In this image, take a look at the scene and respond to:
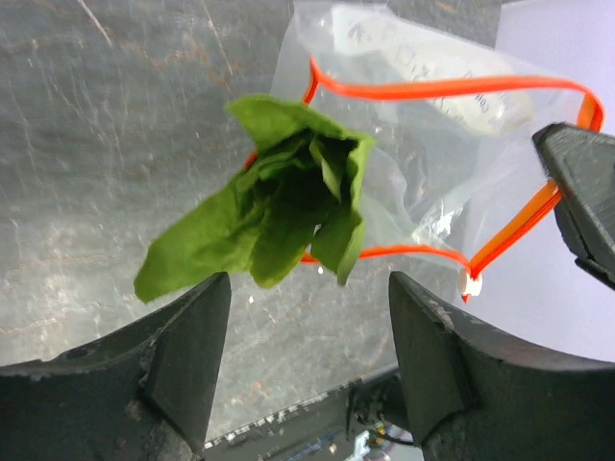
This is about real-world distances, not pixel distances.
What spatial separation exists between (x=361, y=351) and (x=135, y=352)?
1.518 feet

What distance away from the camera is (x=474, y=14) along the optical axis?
644 mm

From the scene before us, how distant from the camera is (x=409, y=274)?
1.933ft

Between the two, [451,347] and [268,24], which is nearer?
[451,347]

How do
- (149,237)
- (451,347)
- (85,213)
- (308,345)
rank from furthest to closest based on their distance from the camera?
1. (308,345)
2. (149,237)
3. (85,213)
4. (451,347)

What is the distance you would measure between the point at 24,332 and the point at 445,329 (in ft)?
0.752

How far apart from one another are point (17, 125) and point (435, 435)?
23.4 cm

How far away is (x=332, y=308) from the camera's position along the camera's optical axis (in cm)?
43.7

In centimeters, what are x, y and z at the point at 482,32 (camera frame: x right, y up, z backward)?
(31.5, 36.8, -69.0)

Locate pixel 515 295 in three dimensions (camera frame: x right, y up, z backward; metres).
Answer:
(0.395, -0.128, -0.728)

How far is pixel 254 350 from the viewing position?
34.7cm

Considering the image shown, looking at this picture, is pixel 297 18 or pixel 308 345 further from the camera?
pixel 308 345

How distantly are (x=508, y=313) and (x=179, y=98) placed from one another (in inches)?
28.38

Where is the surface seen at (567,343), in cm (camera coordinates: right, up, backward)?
(45.9, -20.5, -67.0)

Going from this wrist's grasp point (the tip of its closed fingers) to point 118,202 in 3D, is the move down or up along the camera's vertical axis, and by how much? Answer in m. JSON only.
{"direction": "up", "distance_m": 0.037}

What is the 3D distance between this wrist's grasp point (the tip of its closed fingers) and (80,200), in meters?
0.156

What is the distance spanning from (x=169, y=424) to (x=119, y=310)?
0.188 m

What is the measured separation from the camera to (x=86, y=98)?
214mm

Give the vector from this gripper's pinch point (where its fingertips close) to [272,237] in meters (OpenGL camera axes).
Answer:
(-0.017, 0.016, -0.026)

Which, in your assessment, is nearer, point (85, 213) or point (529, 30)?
point (85, 213)

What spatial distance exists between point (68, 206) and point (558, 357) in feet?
0.790

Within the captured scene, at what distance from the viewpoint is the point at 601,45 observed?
0.672 metres

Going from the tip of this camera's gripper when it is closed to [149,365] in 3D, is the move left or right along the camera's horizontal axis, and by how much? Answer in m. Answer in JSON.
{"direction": "left", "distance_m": 0.030}

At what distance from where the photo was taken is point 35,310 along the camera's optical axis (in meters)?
0.210

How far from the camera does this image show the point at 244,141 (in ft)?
1.003

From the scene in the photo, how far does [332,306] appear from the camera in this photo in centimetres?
43.7

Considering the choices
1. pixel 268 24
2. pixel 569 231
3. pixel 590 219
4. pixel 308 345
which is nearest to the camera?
pixel 590 219
